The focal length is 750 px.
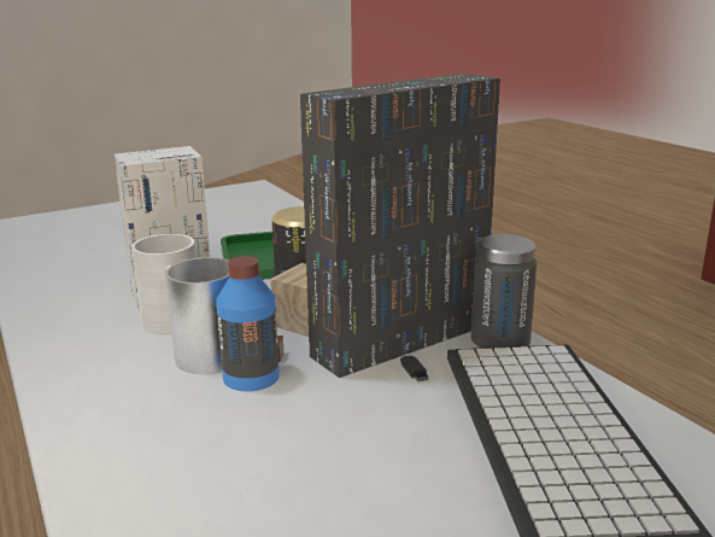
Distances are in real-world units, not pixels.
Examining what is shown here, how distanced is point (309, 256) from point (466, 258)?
7.07 inches

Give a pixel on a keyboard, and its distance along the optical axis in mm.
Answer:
[572, 461], 618 mm

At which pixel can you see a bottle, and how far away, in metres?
[247,328], 0.727 metres

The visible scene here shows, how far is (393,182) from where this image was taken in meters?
0.742

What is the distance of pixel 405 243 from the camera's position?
30.49 inches

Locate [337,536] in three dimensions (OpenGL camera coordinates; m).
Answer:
(-0.015, -0.198, -0.559)

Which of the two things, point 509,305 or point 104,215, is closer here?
point 509,305

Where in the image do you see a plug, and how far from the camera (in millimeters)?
(414, 368), 776 millimeters

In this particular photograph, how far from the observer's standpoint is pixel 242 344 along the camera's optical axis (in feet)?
2.403

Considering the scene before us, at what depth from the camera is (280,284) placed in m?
0.863

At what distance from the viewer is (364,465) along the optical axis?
0.640 metres

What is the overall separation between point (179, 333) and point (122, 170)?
0.224m

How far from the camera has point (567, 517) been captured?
1.824 feet

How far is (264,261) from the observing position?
1.086 meters

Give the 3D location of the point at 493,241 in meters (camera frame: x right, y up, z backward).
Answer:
(0.144, 0.028, -0.808)

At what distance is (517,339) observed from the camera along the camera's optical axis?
0.813 metres

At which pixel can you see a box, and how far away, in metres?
(394, 214), 0.754 metres

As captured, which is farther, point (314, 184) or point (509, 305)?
point (509, 305)

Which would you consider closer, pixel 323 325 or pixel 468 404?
pixel 468 404

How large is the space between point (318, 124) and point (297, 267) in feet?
0.803

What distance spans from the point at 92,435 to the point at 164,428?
0.066 m
